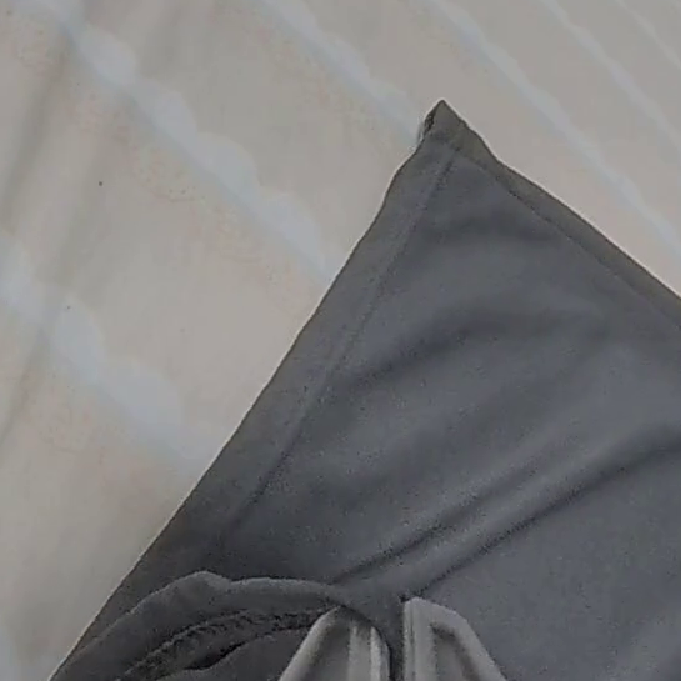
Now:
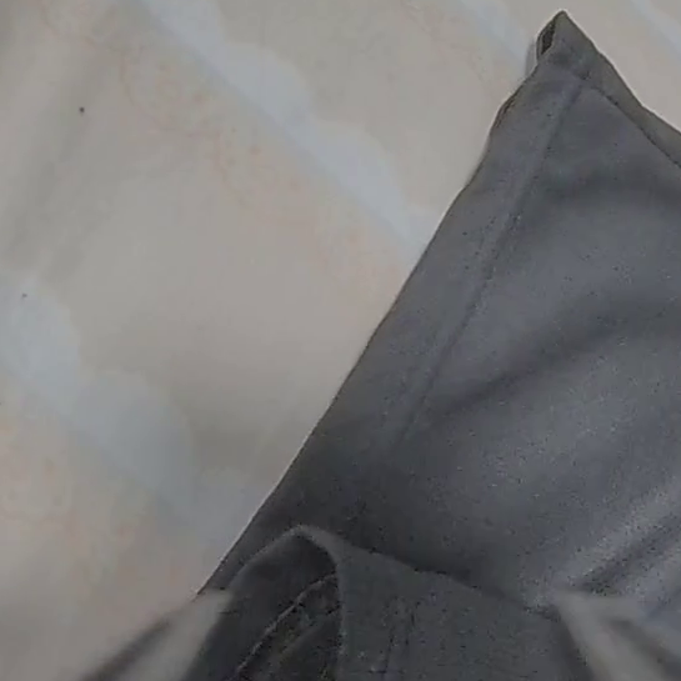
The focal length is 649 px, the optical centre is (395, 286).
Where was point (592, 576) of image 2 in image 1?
[456, 509]
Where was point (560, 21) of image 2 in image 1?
[440, 108]
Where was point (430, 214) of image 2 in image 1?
[341, 253]
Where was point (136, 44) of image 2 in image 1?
[136, 136]
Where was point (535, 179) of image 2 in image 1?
[417, 226]
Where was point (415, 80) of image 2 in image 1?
[331, 156]
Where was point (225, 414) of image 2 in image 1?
[201, 385]
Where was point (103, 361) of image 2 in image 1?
[121, 351]
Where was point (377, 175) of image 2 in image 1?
[303, 226]
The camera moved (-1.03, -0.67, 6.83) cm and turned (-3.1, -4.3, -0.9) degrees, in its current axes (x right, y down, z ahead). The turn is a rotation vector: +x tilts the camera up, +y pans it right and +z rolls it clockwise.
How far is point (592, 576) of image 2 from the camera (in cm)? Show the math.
In image 1: (456, 509)
Lens distortion: too large to triangulate
Estimated depth ≈ 13.8 cm
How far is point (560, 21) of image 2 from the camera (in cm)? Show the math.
In image 1: (440, 108)
Lens distortion: too large to triangulate
Estimated depth ≈ 18.7 cm
